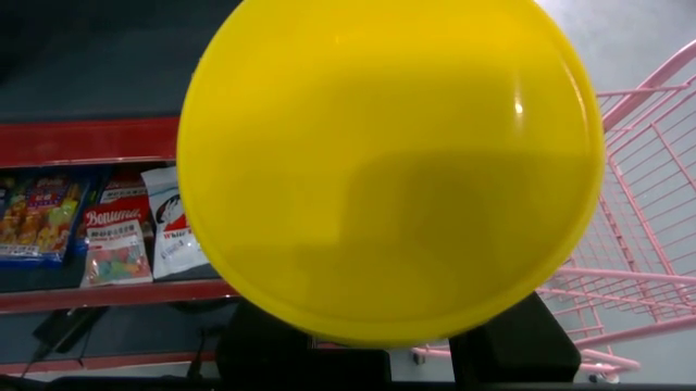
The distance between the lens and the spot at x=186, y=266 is 68 cm.
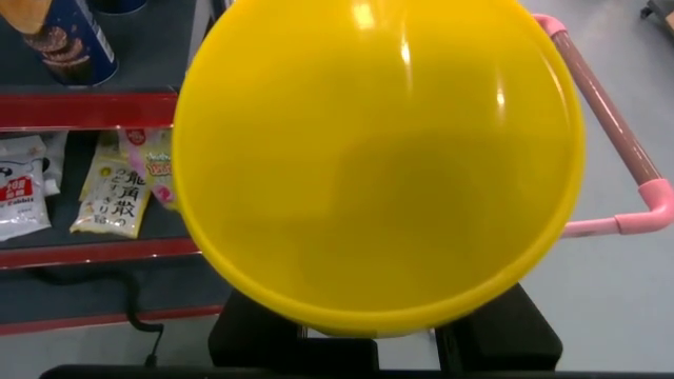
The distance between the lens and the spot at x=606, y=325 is 128 cm.
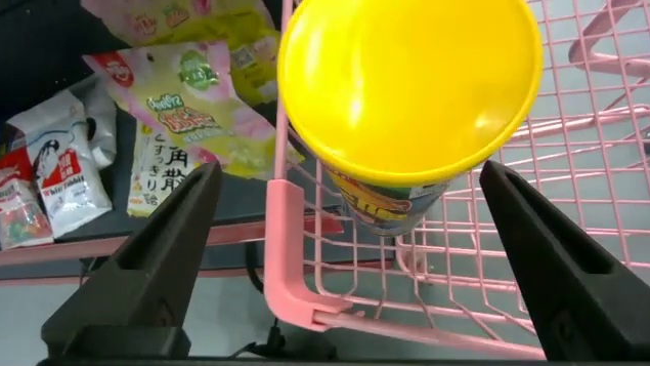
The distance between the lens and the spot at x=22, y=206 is 57 cm.
